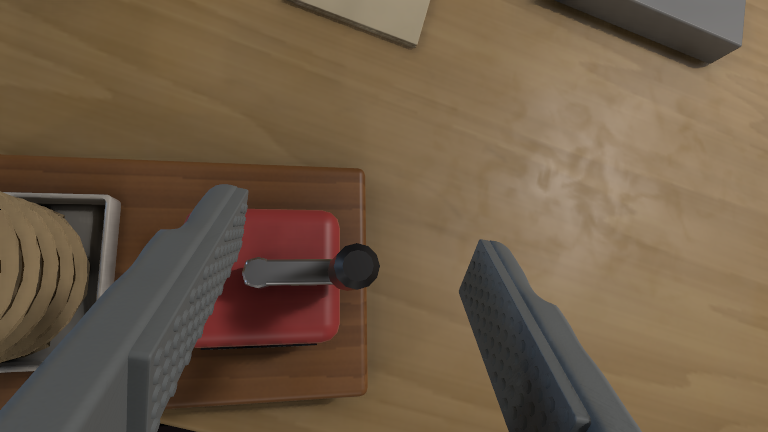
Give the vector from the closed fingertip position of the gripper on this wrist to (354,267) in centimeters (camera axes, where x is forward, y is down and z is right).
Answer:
(1.9, 1.3, -0.4)

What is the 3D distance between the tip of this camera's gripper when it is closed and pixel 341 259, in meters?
0.024

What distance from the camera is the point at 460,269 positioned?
310 millimetres

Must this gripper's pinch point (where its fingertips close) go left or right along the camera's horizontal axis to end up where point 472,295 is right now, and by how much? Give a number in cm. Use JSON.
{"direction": "right", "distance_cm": 3.6}

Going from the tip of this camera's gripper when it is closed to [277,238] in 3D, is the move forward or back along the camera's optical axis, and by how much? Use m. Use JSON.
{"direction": "forward", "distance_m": 0.074}

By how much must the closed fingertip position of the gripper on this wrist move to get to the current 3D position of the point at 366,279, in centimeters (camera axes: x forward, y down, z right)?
(1.9, 1.7, 0.1)

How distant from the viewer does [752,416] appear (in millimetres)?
335

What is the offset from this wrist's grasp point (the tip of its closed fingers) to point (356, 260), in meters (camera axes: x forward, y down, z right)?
(0.020, 0.010, -0.003)

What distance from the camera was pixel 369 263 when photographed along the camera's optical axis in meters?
0.167

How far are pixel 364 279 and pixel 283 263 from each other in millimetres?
52

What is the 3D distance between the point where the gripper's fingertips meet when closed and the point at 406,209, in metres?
0.166

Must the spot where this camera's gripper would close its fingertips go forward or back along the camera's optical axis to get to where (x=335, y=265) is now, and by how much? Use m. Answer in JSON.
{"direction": "forward", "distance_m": 0.020}

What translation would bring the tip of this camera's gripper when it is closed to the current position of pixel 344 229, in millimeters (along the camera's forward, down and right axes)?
(122, 2, -17)

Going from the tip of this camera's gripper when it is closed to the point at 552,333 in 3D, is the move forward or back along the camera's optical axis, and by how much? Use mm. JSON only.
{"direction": "back", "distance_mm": 44}

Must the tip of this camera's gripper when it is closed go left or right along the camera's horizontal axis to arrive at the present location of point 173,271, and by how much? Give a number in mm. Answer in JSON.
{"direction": "left", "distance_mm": 34}

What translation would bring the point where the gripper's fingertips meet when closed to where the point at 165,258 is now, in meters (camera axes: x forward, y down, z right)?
(-0.057, 0.002, -0.037)

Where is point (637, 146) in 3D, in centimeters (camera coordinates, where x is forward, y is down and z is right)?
(35.9, -5.7, 21.0)

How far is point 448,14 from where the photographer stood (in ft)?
1.136
